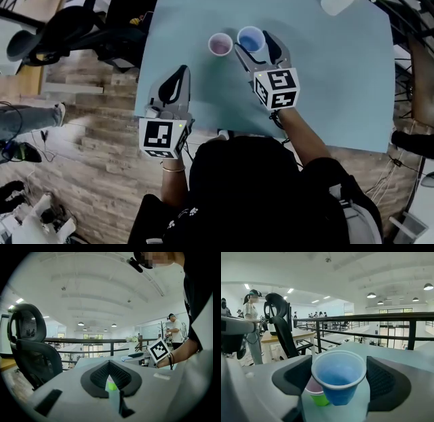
<question>Which one is more in the foreground, point 341,253 or point 391,291?</question>
<answer>point 341,253</answer>
<question>Which one is more in the foreground, point 283,264 or point 338,275?</question>
<answer>point 283,264</answer>
<question>Which one is more in the foreground, point 324,256 or point 377,273?</question>
<answer>point 324,256</answer>
<question>Estimate the true distance between point 324,256 and point 338,275.</question>
<answer>1.55 metres</answer>
